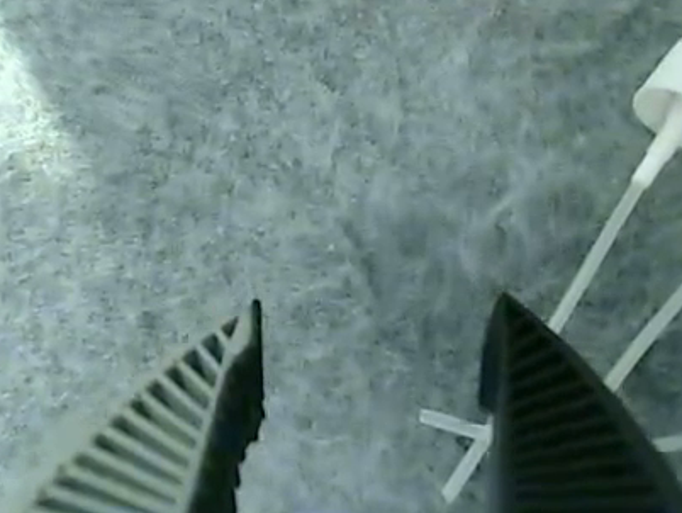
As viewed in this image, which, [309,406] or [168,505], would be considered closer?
[168,505]

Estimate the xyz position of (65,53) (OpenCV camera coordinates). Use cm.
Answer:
(-6.6, -4.9, 18.5)

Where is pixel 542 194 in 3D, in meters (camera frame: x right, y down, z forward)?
(0.047, -0.014, 0.176)

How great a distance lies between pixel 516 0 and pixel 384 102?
0.042 metres

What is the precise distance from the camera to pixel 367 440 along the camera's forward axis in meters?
0.167

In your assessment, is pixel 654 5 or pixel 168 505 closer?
pixel 168 505

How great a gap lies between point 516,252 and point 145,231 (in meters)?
0.085

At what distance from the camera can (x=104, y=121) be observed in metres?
0.182

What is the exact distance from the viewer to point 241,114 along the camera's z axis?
7.13 inches

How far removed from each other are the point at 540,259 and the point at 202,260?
0.077m

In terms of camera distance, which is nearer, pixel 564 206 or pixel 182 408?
pixel 182 408

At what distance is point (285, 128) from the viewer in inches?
7.10

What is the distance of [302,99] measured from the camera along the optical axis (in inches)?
7.15

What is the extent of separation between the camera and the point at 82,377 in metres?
0.171

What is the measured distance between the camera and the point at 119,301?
0.174 metres

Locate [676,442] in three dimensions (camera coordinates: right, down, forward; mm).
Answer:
(73, 41, 168)

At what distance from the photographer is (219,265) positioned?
17.5cm

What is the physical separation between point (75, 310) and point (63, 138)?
4.1cm

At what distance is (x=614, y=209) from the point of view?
175mm

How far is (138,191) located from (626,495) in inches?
5.08

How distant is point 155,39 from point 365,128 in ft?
0.182
